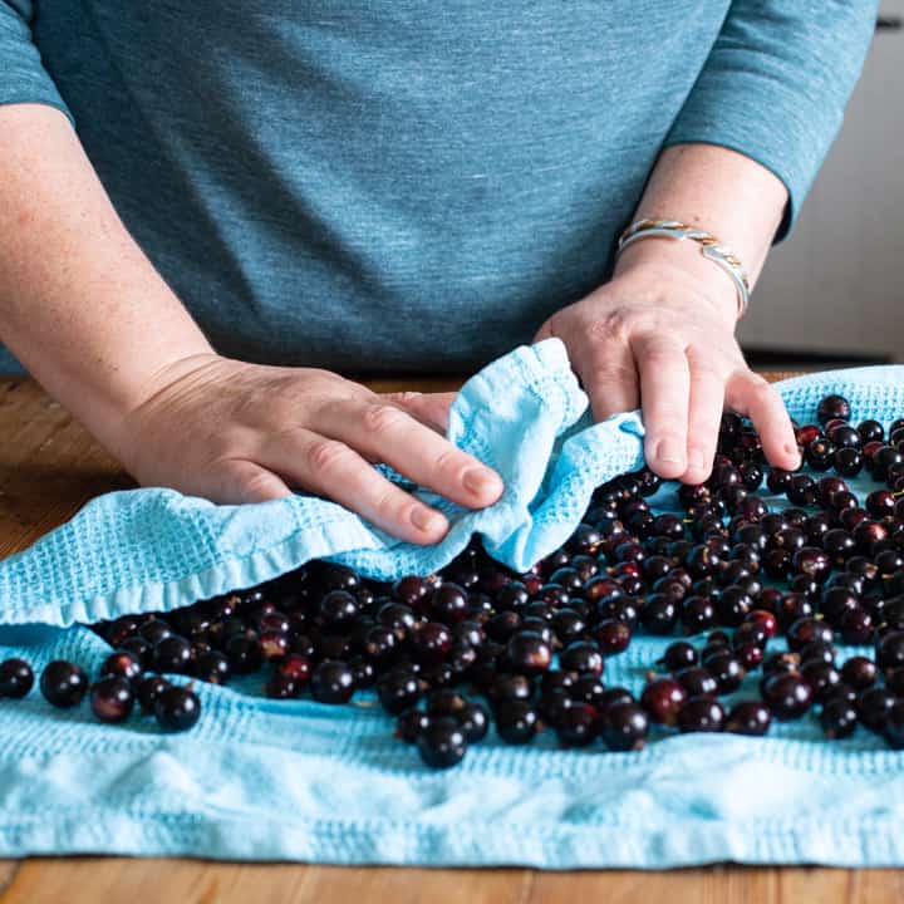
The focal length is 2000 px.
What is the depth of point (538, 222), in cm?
98.8
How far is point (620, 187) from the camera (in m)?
0.999
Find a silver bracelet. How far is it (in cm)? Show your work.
Location: (698, 237)
Edges: (634, 222), (748, 280)
Size in the image = sqrt((748 - 634)**2 + (280 - 222)**2) = 128 px
Physical size ~ 6.0 cm
Distance from the camera = focal length * physical size / size in the image = 2000 * 6.0 / 128 = 93.8 cm
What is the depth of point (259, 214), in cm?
96.8
